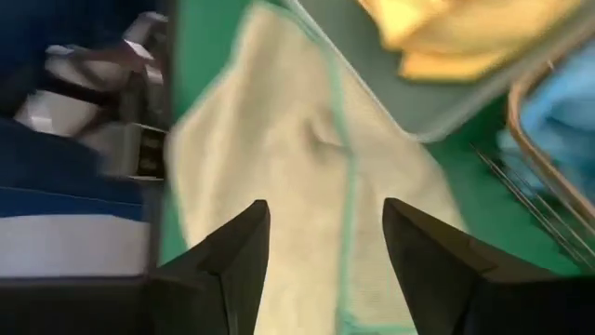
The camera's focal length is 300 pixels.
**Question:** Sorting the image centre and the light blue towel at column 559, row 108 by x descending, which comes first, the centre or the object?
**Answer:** The object

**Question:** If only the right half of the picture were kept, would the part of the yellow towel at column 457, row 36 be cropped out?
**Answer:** No

